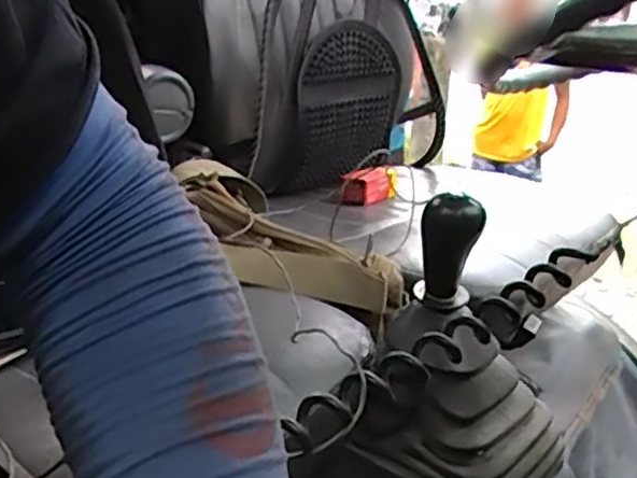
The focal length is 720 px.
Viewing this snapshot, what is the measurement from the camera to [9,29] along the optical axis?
0.232 meters

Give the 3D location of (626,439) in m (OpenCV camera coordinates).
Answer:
(0.465, 0.303, 1.067)

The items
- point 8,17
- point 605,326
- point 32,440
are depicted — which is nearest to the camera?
point 8,17

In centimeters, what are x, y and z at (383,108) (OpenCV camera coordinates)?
(10.0, -20.1, 110.1)

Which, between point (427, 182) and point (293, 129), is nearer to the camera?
point (293, 129)

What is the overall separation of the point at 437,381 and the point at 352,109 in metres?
0.597

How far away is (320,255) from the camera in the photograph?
685 mm

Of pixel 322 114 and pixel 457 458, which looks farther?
pixel 322 114

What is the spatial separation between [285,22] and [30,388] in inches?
26.08

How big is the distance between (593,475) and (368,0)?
2.531 feet

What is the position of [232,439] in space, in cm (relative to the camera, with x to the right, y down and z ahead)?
(-2.9, 6.8, 24.3)

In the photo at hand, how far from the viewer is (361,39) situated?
105.1 cm

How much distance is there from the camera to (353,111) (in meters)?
1.063

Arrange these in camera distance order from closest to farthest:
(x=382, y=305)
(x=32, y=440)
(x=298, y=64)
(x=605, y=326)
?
(x=32, y=440) < (x=382, y=305) < (x=298, y=64) < (x=605, y=326)

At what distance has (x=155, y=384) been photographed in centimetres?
24.7

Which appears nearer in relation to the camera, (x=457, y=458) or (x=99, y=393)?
(x=99, y=393)

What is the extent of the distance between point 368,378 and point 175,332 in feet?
0.480

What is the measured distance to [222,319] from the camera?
0.873ft

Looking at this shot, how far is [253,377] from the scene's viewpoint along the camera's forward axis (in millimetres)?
261

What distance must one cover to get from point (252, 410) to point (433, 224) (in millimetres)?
316

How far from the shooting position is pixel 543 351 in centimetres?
97.6

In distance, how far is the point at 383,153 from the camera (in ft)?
3.613

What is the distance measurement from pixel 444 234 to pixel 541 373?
0.480m
